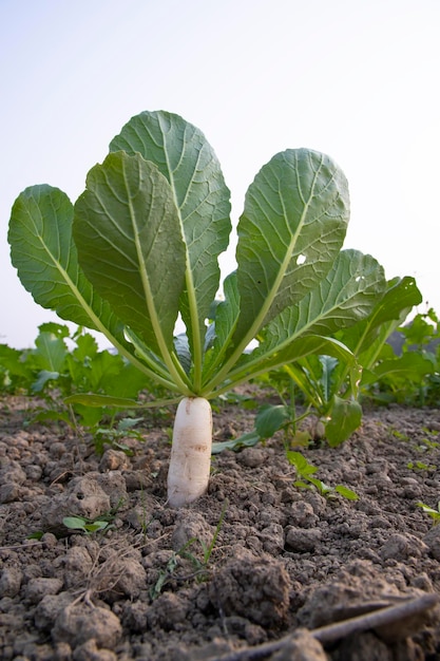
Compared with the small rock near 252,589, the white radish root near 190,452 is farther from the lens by 9 inches.
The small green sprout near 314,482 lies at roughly 35 inches from the camera.
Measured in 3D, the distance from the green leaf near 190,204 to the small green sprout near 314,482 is 14 inches.
